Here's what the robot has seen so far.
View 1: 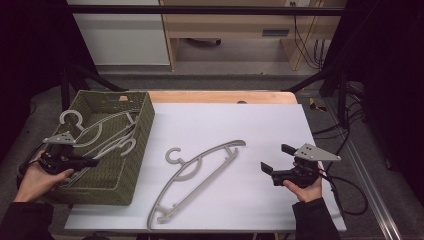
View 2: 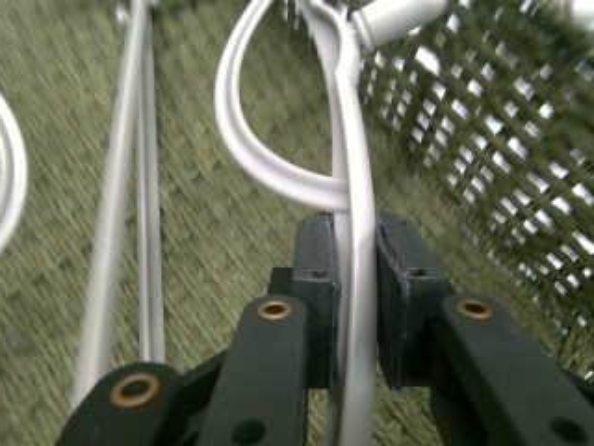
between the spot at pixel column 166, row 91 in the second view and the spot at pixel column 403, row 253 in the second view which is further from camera the spot at pixel column 166, row 91 in the second view
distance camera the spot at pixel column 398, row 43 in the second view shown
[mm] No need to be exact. 177 mm
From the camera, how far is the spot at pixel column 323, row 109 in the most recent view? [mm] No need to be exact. 234 mm
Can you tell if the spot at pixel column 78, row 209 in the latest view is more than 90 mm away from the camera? yes
